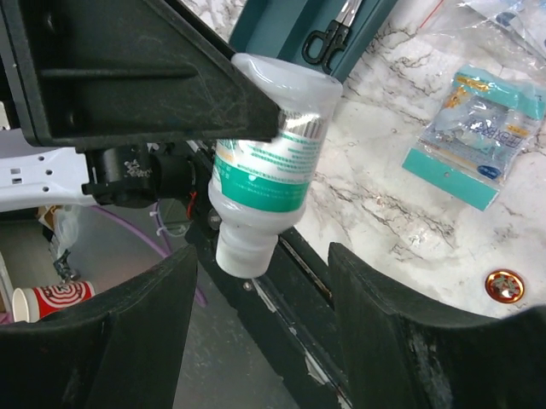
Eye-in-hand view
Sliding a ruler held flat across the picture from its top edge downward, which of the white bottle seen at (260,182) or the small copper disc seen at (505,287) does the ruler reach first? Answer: the white bottle
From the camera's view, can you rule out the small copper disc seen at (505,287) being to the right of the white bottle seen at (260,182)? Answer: no
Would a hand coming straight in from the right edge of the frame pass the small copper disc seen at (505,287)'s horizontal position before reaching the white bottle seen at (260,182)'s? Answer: yes
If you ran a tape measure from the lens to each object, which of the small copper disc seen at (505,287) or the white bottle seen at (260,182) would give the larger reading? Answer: the small copper disc
